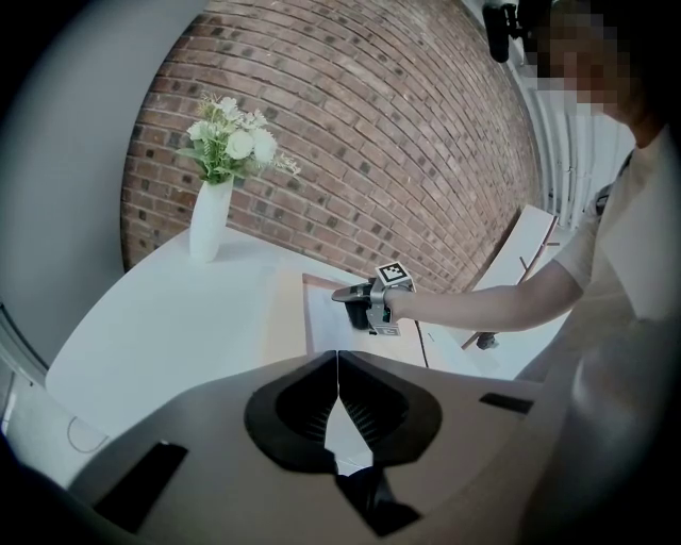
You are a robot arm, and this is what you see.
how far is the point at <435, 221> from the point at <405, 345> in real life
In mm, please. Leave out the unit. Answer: 647
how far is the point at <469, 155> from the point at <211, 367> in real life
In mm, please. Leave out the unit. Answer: 1203
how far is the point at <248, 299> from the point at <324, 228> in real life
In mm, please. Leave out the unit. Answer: 405
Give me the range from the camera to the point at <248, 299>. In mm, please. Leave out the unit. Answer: 316
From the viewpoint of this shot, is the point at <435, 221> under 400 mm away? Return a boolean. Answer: False
